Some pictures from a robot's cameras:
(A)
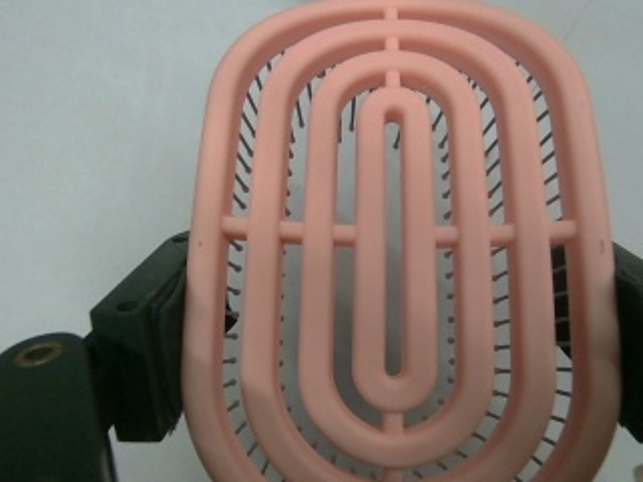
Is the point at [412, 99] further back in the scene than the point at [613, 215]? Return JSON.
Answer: {"value": false}
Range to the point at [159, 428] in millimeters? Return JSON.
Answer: {"value_mm": 65}
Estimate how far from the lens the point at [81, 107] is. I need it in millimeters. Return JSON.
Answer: {"value_mm": 173}
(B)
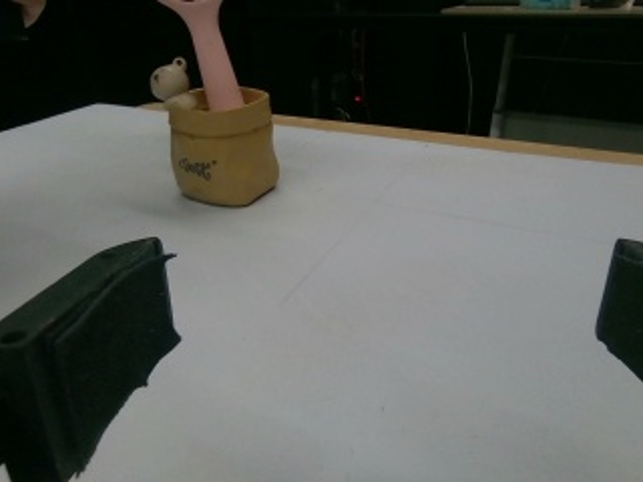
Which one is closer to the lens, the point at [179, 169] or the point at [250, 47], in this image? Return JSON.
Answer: {"value": "point at [179, 169]"}
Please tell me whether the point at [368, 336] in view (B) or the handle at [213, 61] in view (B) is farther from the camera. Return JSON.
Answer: {"value": "handle at [213, 61] in view (B)"}
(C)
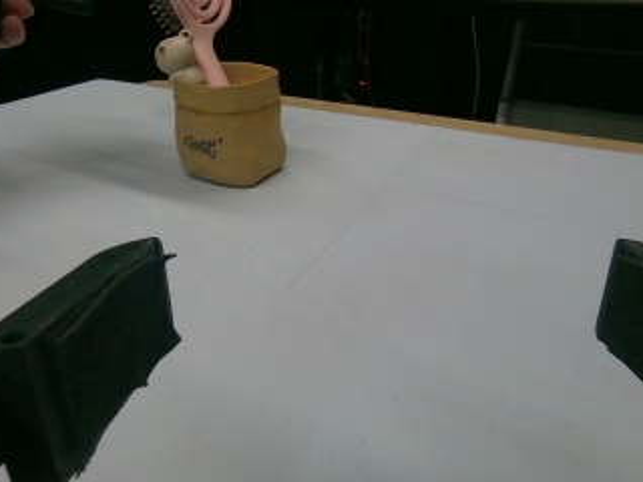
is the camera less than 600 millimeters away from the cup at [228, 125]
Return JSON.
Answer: {"value": true}
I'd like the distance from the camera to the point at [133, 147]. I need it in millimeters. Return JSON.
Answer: {"value_mm": 417}
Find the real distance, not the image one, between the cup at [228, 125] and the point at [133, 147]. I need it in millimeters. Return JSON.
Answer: {"value_mm": 155}
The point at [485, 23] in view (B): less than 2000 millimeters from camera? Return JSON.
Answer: {"value": true}
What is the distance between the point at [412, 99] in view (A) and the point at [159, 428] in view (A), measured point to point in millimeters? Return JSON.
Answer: {"value_mm": 68}
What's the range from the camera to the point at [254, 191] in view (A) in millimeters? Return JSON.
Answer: {"value_mm": 72}
